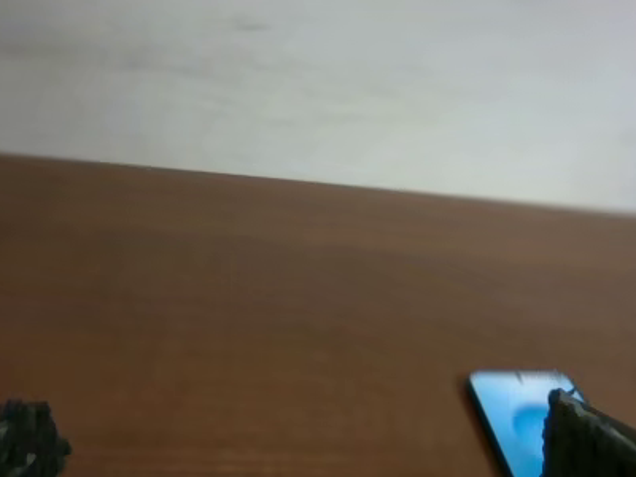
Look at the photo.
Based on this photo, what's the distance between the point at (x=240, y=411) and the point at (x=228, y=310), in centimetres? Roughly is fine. The distance from the point at (x=240, y=411) to the point at (x=228, y=310) is 10 cm.
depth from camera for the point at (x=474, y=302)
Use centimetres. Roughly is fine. Measured from the camera, the point at (x=474, y=302) is 44 cm away.
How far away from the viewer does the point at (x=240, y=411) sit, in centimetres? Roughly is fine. The point at (x=240, y=411) is at a depth of 31 cm.
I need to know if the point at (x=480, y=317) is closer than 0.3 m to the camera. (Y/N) N
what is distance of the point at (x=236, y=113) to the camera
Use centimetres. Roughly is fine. The estimated depth of the point at (x=236, y=113) from the camera is 58 cm.
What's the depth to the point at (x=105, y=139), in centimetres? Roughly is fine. The camera sees the point at (x=105, y=139) at a depth of 59 cm.
